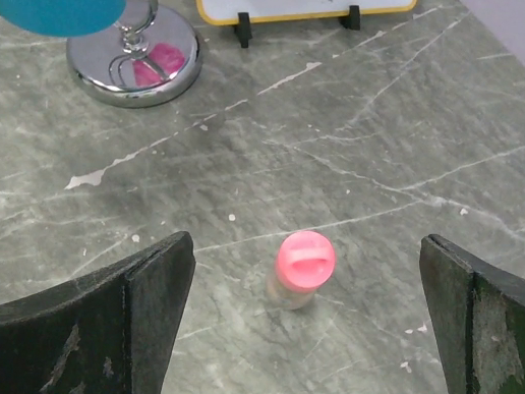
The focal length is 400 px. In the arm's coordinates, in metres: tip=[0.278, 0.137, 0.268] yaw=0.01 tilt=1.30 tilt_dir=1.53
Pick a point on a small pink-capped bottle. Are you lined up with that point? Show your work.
Small pink-capped bottle: at (306, 254)
Where the gripper would land if lowered straight down: (270, 317)
Gap right in the image ≈ 0.015 m
Gap up in the image ≈ 0.029 m
Image right, in the arm's axes = (cos(yaw), sin(yaw)) = (cos(0.01), sin(0.01)) = (1.000, 0.010)
Image up, in the arm's axes = (-sin(yaw), cos(yaw)) = (-0.010, 1.000)
Move = gap right × image right + gap up × image up = 0.015 × (1.000, 0.010) + 0.029 × (-0.010, 1.000) = (0.015, 0.029) m
Goal = tip + move = (0.278, 0.137) + (0.015, 0.029) = (0.293, 0.166) m
Distance to move = √(0.015² + 0.029²) = 0.033 m
Lined up (within 0.02 m)? 0.033 ≥ 0.02, so no
